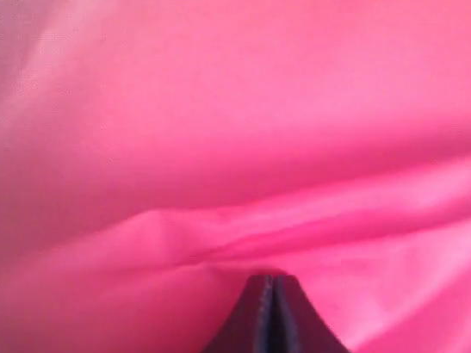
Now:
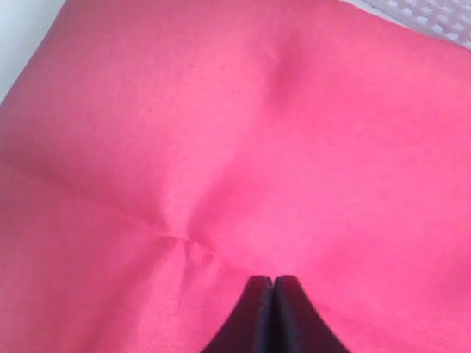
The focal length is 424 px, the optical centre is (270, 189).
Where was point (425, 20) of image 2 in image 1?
out of view
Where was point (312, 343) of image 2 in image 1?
on the gripper
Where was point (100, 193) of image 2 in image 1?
out of view
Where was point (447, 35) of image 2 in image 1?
out of view
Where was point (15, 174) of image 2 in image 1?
out of view
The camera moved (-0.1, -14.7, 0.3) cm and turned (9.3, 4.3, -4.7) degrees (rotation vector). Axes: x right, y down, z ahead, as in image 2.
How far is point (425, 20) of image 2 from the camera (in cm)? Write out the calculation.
In image 1: out of view, so can't triangulate
Estimated depth ≈ 21.6 cm
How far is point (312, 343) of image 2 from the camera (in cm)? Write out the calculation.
In image 1: it moves with the camera, so can't triangulate
Estimated depth ≈ 8.2 cm
